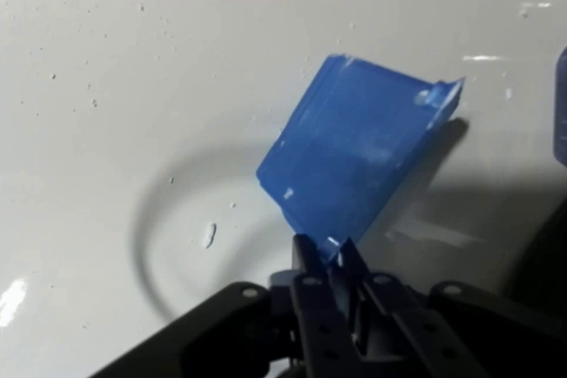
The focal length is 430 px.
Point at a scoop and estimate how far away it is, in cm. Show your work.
Position in the image: (346, 147)
Endpoints: (300, 99), (406, 176)
Size in pixels = √((406 - 300)² + (176 - 99)²) = 131 px
Actual size ≈ 5.1 cm
Distance from the camera = focal length × actual size / size in pixels = 430 × 5.1 / 131 = 16.7 cm
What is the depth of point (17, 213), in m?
0.20
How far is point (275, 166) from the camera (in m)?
0.17
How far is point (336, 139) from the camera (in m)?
0.16
